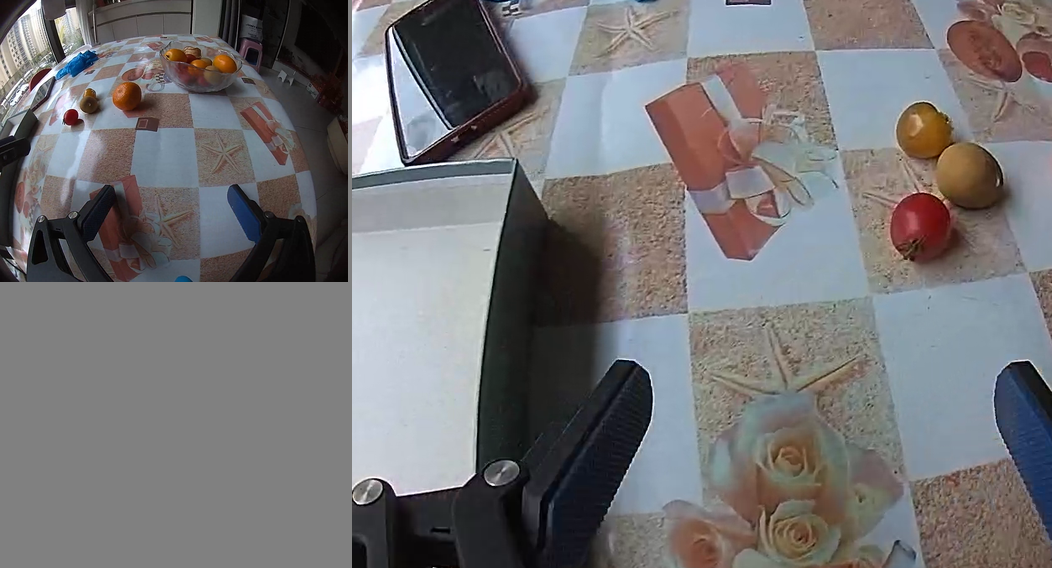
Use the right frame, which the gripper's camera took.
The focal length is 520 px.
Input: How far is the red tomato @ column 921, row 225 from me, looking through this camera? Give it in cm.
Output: 16.3 centimetres
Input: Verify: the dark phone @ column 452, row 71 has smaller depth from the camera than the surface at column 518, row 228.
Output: No
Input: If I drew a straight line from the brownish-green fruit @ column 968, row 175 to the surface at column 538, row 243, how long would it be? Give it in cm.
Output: 16.4 centimetres
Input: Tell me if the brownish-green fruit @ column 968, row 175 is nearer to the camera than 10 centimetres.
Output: No
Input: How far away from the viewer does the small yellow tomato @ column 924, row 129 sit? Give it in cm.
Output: 18.3 centimetres
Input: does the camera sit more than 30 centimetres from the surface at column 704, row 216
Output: No
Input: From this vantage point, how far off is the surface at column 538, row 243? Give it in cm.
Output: 19.4 centimetres
